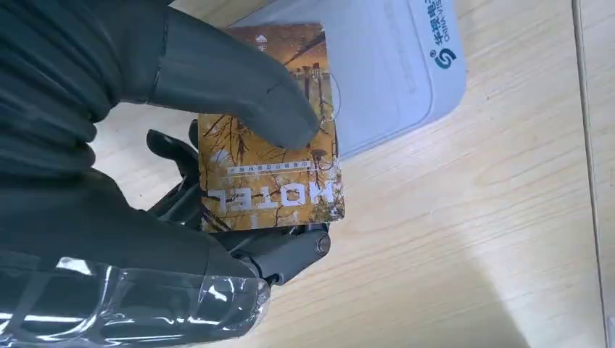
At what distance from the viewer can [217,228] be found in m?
0.122

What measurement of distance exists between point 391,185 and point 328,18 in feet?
0.376

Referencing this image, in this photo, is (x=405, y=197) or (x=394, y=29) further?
(x=405, y=197)

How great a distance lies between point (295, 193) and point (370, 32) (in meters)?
0.086

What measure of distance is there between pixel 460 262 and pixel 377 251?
7.3 cm

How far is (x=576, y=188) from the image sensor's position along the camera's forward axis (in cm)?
22.0

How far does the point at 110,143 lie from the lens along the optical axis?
19.4cm

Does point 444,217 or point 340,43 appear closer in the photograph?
point 340,43

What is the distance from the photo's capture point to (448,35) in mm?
151

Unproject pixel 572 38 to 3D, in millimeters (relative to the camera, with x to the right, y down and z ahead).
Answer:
(143, -75, 168)

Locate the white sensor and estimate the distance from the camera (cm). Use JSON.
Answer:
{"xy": [392, 72], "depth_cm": 15.6}

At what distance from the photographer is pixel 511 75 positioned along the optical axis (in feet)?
0.583

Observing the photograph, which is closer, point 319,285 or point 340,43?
point 340,43

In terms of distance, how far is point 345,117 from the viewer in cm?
16.2

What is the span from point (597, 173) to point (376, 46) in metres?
0.188

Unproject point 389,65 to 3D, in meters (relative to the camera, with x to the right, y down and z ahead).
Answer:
(0.040, -0.055, 0.154)

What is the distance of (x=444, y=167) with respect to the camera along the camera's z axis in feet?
0.679

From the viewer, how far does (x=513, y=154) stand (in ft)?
0.670
